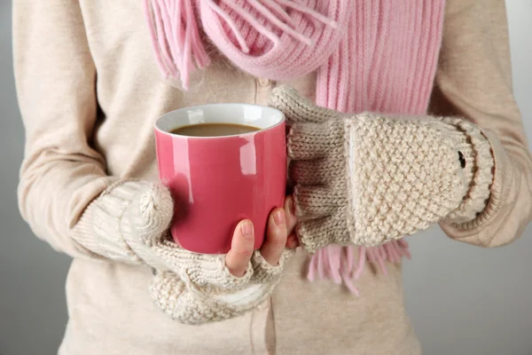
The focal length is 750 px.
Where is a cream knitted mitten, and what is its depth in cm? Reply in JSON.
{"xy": [379, 173], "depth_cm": 54.5}
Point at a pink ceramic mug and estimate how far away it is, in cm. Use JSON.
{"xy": [221, 173], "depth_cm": 49.4}
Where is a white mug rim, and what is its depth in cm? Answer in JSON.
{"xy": [210, 106], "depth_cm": 53.6}
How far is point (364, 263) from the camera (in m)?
0.75
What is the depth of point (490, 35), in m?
0.69
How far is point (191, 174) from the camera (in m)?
0.50
